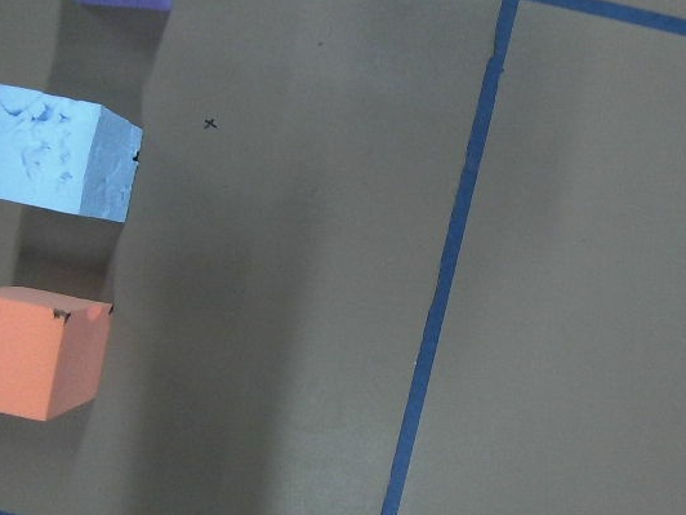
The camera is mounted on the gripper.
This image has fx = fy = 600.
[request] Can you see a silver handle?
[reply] No
[request] Give a pixel on the pale blue foam-looking cube, and its distance along the optical axis in centimetres. Answer N/A if you can't see it.
[reply] (57,152), 31.8 centimetres
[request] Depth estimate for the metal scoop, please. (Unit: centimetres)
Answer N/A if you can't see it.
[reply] N/A
[request] At which pixel can you see an orange cube, and how far away, in centimetres? Answer N/A if you can't see it.
[reply] (22,351), 31.3 centimetres
